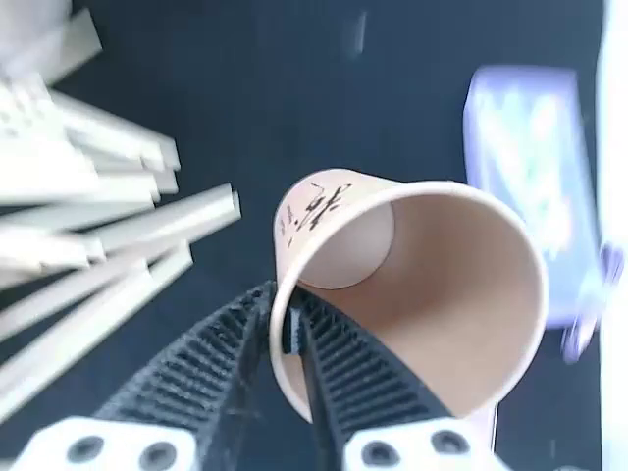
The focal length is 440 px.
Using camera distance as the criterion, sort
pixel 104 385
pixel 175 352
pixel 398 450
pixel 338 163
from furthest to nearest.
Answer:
pixel 338 163
pixel 104 385
pixel 175 352
pixel 398 450

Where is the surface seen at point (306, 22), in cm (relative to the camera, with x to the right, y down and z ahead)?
(-0.1, -16.1, 34.5)

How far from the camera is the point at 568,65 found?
44.0 cm

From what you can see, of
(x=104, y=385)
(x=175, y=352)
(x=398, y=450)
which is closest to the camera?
(x=398, y=450)

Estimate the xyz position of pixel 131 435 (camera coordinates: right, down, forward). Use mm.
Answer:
(-30, 34, 75)

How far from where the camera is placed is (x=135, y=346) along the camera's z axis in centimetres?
28.3

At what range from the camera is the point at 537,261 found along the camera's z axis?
13.7cm

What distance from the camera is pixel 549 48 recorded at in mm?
435

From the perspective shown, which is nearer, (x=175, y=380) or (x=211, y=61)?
(x=175, y=380)

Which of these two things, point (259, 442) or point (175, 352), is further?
point (259, 442)

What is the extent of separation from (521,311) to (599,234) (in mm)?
350

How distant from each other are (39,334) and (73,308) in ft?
0.07

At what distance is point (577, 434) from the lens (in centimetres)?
40.0

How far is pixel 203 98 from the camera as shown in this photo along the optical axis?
1.020 feet

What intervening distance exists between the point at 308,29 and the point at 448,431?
0.33 meters

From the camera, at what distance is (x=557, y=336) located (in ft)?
1.33

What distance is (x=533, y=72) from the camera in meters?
0.42

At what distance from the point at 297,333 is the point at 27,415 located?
224 mm

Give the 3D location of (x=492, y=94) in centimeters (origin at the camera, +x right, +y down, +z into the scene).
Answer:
(16.4, -12.1, 40.0)

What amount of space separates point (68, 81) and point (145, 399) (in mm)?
260

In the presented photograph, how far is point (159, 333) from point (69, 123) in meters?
0.14

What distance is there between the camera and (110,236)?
28.2 centimetres

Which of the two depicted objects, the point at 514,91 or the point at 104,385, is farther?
the point at 514,91
